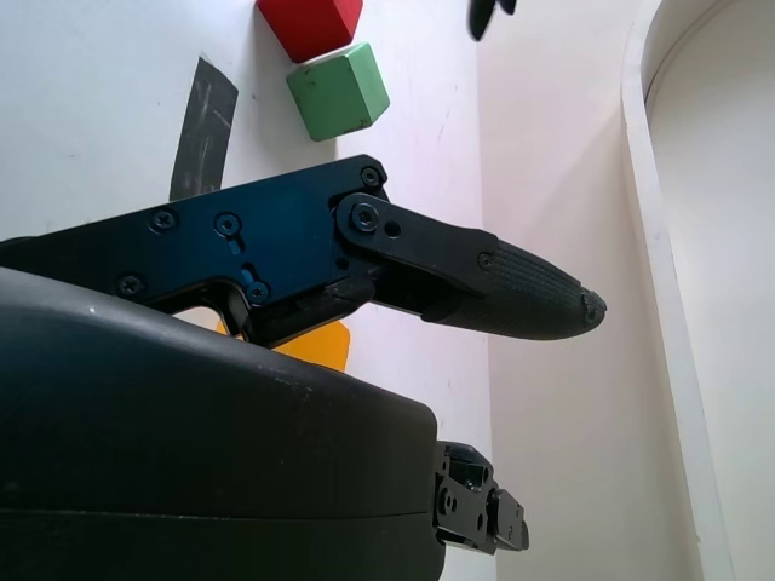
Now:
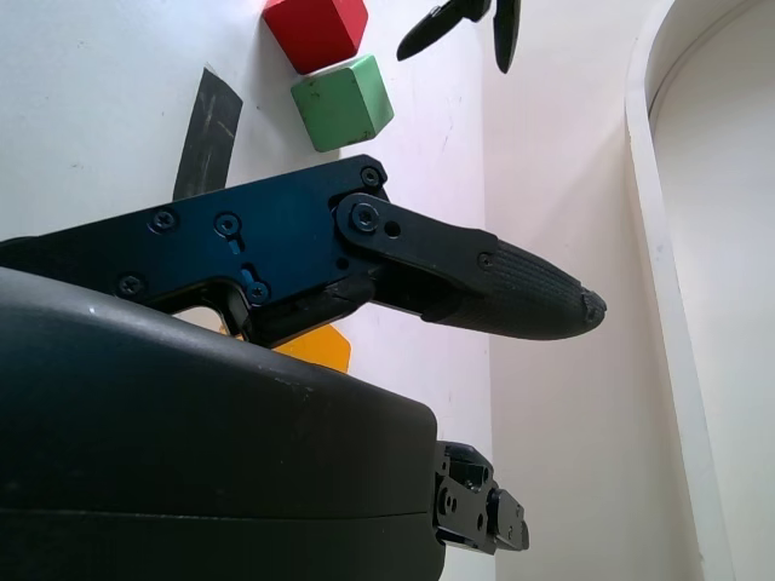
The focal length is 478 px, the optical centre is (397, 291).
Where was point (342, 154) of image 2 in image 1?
[339, 146]
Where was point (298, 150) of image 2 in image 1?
[295, 140]
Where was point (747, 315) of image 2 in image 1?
[742, 302]
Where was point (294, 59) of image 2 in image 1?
[289, 48]
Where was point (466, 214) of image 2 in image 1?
[463, 203]
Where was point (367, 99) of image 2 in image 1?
[363, 88]
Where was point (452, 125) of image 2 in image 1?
[448, 113]
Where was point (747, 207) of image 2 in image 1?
[743, 195]
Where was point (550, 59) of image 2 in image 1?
[546, 47]
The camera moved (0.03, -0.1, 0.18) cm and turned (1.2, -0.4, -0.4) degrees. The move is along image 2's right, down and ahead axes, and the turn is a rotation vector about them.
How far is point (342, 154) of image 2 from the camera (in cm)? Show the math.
Same point in image 1: (339, 146)
Lens distortion: small
Without the rotation = (339, 146) rotated by (-1.2, 0.4, 0.4) degrees = (344, 157)
Disparity in y = 157 − 154 = 3 px, too small to triangulate
Depth ≈ 36.1 cm
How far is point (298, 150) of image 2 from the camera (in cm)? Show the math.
Same point in image 1: (295, 140)
Lens distortion: small
Without the rotation = (295, 140) rotated by (-1.2, 0.4, 0.4) degrees = (300, 150)
Disparity in x = 300 − 298 = 2 px, too small to triangulate
Depth ≈ 30.8 cm
